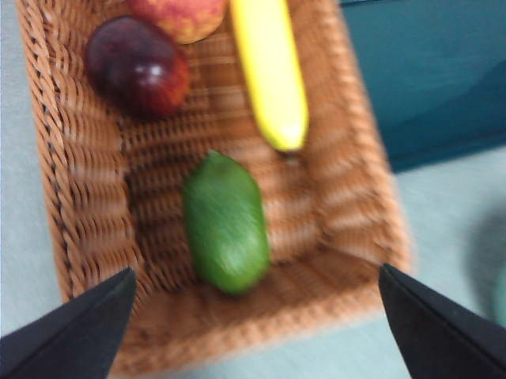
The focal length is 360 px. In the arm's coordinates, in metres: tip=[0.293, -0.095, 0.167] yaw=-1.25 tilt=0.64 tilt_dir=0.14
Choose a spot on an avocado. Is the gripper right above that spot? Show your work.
Avocado: at (226, 223)
Where the gripper would land: (241, 281)
Gap right in the picture ≈ -0.009 m
Gap up in the picture ≈ 0.033 m
Picture right, in the arm's axes = (cos(yaw), sin(yaw)) = (cos(-1.25), sin(-1.25)) = (0.315, -0.949)
Picture up, in the arm's axes = (-sin(yaw), cos(yaw)) = (0.949, 0.315)
Move = gap right × picture right + gap up × picture up = -0.009 × (0.315, -0.949) + 0.033 × (0.949, 0.315) = (0.028, 0.019) m
Target = tip + move = (0.293, -0.095) + (0.028, 0.019) = (0.321, -0.076) m
Distance to move = √(0.028² + 0.019²) = 0.034 m
Lined up (within 0.02 m)? 0.034 ≥ 0.02, so no
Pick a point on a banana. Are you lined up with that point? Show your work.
Banana: at (270, 71)
Where the gripper would land: (241, 281)
Gap right in the picture ≈ 0.019 m
Gap up in the picture ≈ 0.140 m
Picture right, in the arm's axes = (cos(yaw), sin(yaw)) = (cos(-1.25), sin(-1.25)) = (0.315, -0.949)
Picture up, in the arm's axes = (-sin(yaw), cos(yaw)) = (0.949, 0.315)
Move = gap right × picture right + gap up × picture up = 0.019 × (0.315, -0.949) + 0.140 × (0.949, 0.315) = (0.139, 0.026) m
Target = tip + move = (0.293, -0.095) + (0.139, 0.026) = (0.432, -0.069) m
Distance to move = √(0.139² + 0.026²) = 0.141 m
Lined up (within 0.02 m)? 0.141 ≥ 0.02, so no
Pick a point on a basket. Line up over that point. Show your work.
Basket: at (74, 198)
Where the gripper would land: (241, 281)
Gap right in the picture ≈ -0.093 m
Gap up in the picture ≈ 0.046 m
Picture right, in the arm's axes = (cos(yaw), sin(yaw)) = (cos(-1.25), sin(-1.25)) = (0.315, -0.949)
Picture up, in the arm's axes = (-sin(yaw), cos(yaw)) = (0.949, 0.315)
Move = gap right × picture right + gap up × picture up = -0.093 × (0.315, -0.949) + 0.046 × (0.949, 0.315) = (0.014, 0.103) m
Target = tip + move = (0.293, -0.095) + (0.014, 0.103) = (0.307, 0.008) m
Distance to move = √(0.014² + 0.103²) = 0.104 m
Lined up already (within 0.02 m)? 0.104 ≥ 0.02, so no
